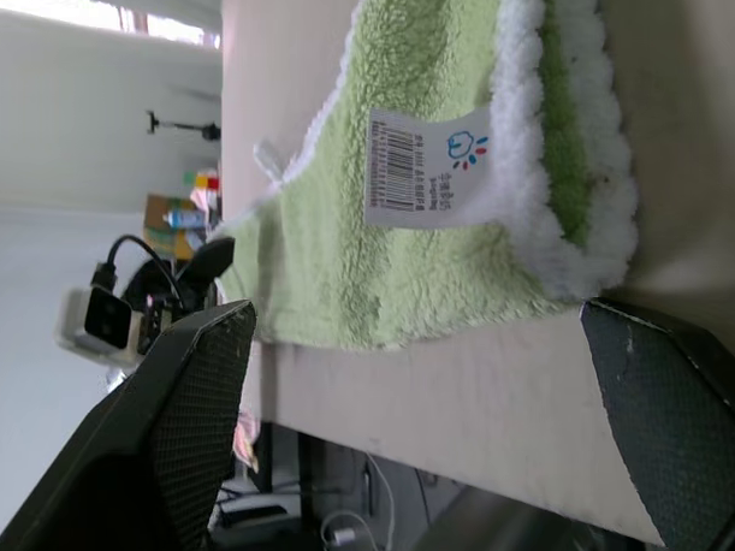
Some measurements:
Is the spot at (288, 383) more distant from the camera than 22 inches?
No.
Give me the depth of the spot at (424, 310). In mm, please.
Approx. 140 millimeters.
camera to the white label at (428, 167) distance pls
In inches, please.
Approx. 4.4 inches.
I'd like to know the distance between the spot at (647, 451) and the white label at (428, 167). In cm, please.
Approx. 7.2 centimeters.
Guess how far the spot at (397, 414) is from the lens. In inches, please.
Approx. 7.3 inches.
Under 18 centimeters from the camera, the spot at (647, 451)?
Yes.
